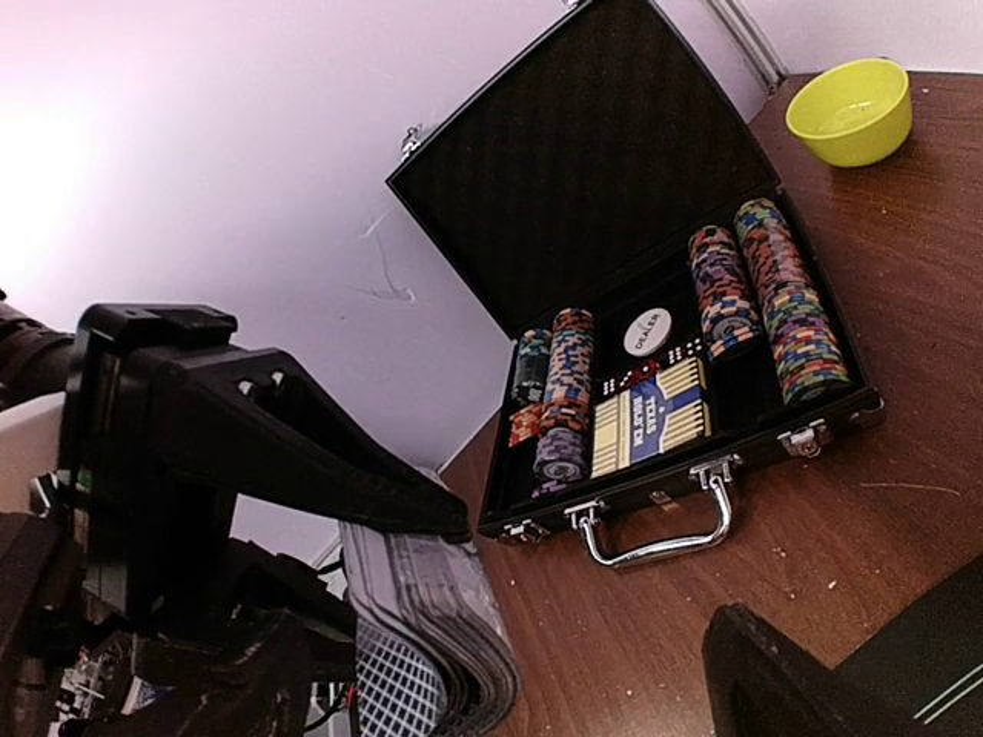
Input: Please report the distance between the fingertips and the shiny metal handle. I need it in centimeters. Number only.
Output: 24.4
